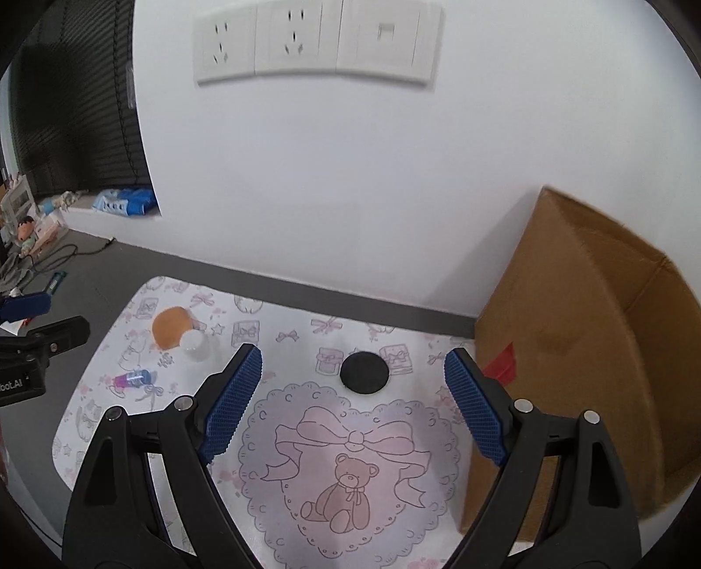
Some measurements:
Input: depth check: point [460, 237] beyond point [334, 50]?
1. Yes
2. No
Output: 1. Yes
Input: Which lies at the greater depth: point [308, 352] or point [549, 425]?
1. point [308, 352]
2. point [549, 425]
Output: 1. point [308, 352]
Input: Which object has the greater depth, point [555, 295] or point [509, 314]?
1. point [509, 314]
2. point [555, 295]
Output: 1. point [509, 314]
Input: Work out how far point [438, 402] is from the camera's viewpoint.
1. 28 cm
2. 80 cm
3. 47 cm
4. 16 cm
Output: 1. 28 cm
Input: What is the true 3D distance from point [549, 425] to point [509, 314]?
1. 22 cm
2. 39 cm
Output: 1. 22 cm
